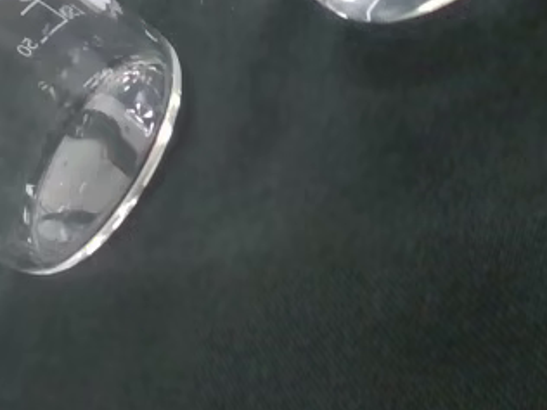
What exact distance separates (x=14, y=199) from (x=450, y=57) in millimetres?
100

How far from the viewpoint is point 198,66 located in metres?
0.228

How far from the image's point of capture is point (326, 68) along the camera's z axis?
189 millimetres

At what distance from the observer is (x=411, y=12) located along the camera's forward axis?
0.572ft

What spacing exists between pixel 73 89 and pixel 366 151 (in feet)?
0.258

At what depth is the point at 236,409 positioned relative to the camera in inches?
6.33

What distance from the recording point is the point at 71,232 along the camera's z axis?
0.729ft

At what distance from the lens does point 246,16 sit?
0.221m

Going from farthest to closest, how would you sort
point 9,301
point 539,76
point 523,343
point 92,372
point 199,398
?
point 9,301, point 92,372, point 199,398, point 539,76, point 523,343

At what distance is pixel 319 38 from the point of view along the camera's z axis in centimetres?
19.5

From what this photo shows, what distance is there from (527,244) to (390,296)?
2.2 centimetres

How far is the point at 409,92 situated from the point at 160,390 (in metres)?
0.065

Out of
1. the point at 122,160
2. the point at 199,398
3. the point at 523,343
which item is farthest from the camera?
the point at 122,160

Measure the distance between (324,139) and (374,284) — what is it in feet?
0.118

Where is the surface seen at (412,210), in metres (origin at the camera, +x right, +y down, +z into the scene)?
(0.020, 0.001, 0.153)

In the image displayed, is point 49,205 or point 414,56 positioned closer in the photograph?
point 414,56

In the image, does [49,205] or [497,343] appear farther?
[49,205]

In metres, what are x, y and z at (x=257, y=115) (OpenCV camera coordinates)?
(-0.003, -0.017, 0.199)

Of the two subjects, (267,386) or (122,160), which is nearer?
(267,386)

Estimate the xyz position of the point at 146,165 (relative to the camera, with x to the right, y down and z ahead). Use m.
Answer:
(-0.026, -0.008, 0.219)

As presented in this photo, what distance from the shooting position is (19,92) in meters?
0.215

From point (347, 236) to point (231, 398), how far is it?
0.031 metres

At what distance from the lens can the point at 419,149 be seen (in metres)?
0.159
